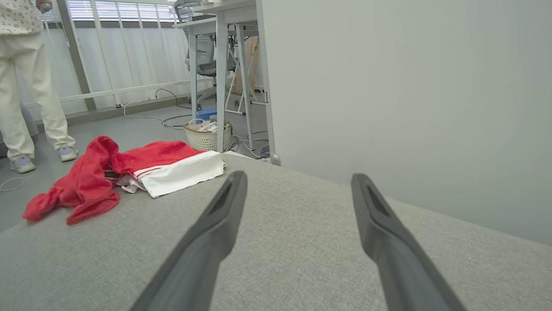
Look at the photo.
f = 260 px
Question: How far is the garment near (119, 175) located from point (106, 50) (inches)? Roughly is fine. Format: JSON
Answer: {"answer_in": 109}

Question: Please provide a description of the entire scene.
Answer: A red and white cloth item lies on a grey surface in front of two dark gripper fingers, beside a large pale panel. In the background, a person in light clothing stands on the left, and a desk, a chair and a basket are visible near a bright window area.

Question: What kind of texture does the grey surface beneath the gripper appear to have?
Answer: A finely speckled, fabric-like texture

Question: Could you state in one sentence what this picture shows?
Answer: The picture shows a gripper's view of a grey surface with a crumpled red and white cloth item on it, in a room with office furniture and a person standing nearby.

